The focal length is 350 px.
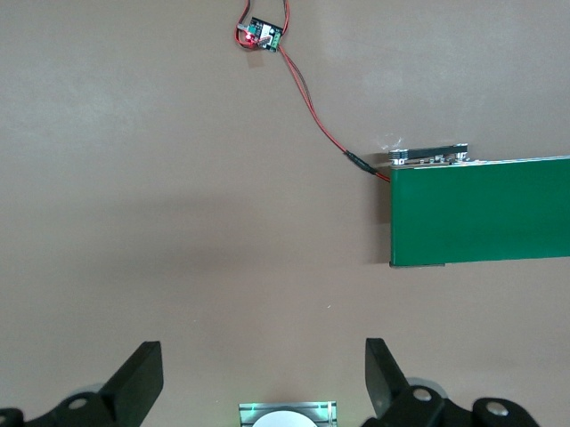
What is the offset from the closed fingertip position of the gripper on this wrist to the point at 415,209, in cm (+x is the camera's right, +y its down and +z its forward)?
(19.8, -7.4, 34.1)

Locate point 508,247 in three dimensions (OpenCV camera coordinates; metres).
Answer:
(0.326, 0.045, 0.507)

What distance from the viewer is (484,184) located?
1.609 feet

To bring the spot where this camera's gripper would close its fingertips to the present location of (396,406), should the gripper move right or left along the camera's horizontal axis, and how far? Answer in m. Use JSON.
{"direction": "right", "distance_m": 0.042}

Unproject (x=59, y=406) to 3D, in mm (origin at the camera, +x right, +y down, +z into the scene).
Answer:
(-67, 56, 101)

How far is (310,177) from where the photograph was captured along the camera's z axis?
0.57m

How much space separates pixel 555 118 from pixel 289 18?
436 mm

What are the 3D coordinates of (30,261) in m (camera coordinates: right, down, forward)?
(-0.469, 0.081, 0.623)

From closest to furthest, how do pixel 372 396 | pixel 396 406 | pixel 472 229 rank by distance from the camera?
pixel 396 406 → pixel 372 396 → pixel 472 229

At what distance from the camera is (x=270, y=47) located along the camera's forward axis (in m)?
0.51

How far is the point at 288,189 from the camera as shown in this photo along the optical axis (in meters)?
0.57

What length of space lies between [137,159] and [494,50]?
22.89 inches

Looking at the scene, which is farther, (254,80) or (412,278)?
(412,278)

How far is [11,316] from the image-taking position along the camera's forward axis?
65.3cm

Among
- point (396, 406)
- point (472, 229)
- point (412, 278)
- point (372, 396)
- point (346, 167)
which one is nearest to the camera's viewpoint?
point (396, 406)

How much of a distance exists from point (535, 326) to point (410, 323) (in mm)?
227

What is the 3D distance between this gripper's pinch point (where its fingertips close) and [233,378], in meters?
0.58

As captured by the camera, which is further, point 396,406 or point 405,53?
point 405,53

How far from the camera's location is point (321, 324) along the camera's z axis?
636 mm

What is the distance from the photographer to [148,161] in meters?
0.57

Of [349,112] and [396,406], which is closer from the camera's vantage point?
[396,406]

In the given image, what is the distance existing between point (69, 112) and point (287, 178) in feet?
1.21

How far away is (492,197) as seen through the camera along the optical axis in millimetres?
494

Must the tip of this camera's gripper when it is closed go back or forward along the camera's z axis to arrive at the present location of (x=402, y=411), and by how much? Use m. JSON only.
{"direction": "back", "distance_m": 0.068}

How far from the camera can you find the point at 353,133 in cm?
54.8

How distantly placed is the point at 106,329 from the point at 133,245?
185mm

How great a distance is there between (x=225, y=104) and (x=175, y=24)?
0.14 meters
